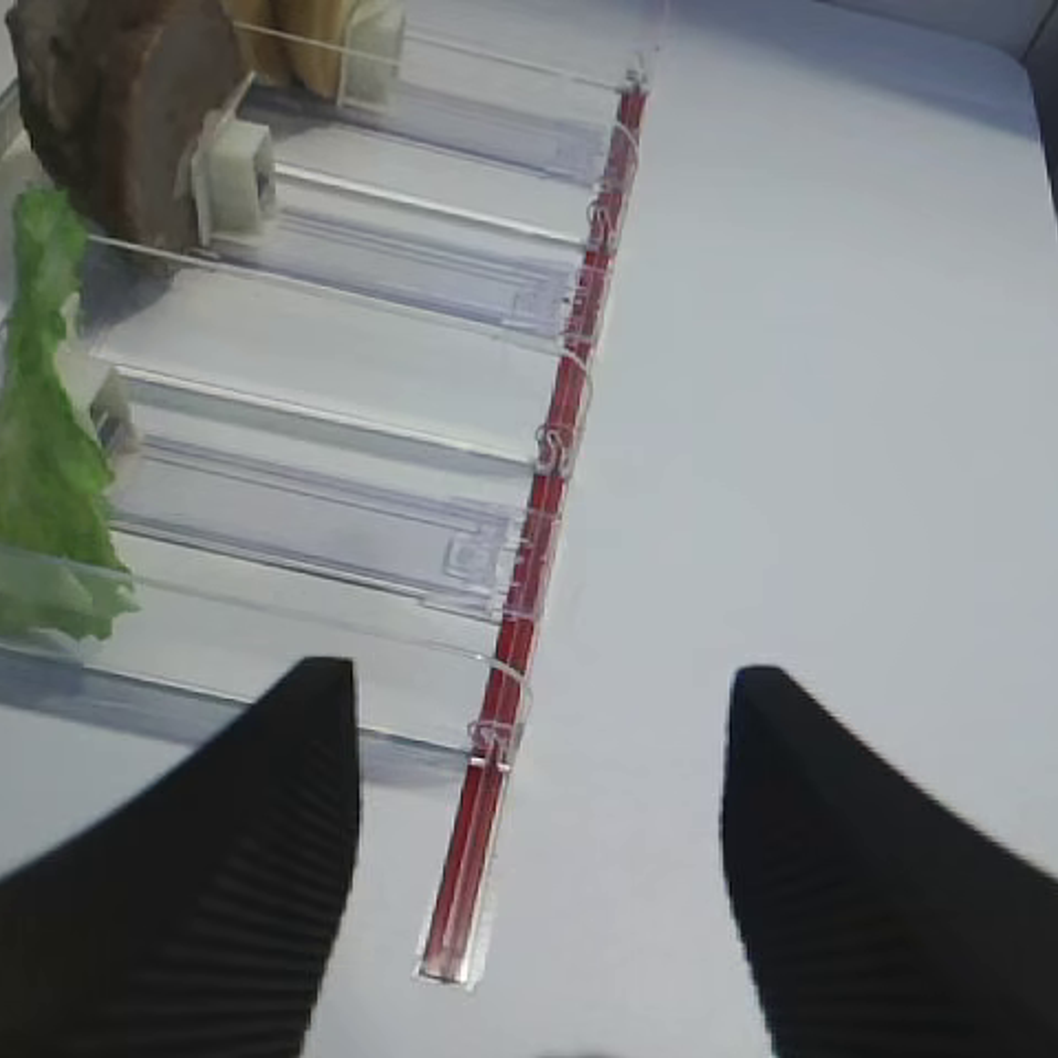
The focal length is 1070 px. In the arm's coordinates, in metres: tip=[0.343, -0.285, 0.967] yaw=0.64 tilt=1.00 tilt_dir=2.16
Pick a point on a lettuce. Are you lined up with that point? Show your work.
Lettuce: pixel (47, 472)
Spot straight below the gripper: (494, 1011)
Error right in the picture ≈ -0.112 m
Error up in the picture ≈ 0.103 m
Picture right, in the arm's axes = (cos(yaw), sin(yaw)) = (cos(0.64), sin(0.64)) = (0.802, 0.597)
Picture up, in the arm's axes = (-sin(yaw), cos(yaw)) = (-0.597, 0.802)
Move = error right × picture right + error up × picture up = -0.112 × (0.802, 0.597) + 0.103 × (-0.597, 0.802) = (-0.151, 0.016) m
Target = tip + move = (0.343, -0.285) + (-0.151, 0.016) = (0.192, -0.269) m
Length of the move = √((-0.151)² + 0.016²) = 0.152 m
Lined up (within 0.02 m)? 0.152 ≥ 0.02, so no
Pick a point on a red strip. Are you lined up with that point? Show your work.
Red strip: pixel (552, 441)
Spot straight below the gripper: (494, 1011)
Error right in the picture ≈ 0.014 m
Error up in the picture ≈ 0.180 m
Picture right, in the arm's axes = (cos(yaw), sin(yaw)) = (cos(0.64), sin(0.64)) = (0.802, 0.597)
Picture up, in the arm's axes = (-sin(yaw), cos(yaw)) = (-0.597, 0.802)
Move = error right × picture right + error up × picture up = 0.014 × (0.802, 0.597) + 0.180 × (-0.597, 0.802) = (-0.096, 0.153) m
Target = tip + move = (0.343, -0.285) + (-0.096, 0.153) = (0.247, -0.132) m
Length of the move = √((-0.096)² + 0.153²) = 0.181 m
Lined up (within 0.02 m)? 0.181 ≥ 0.02, so no
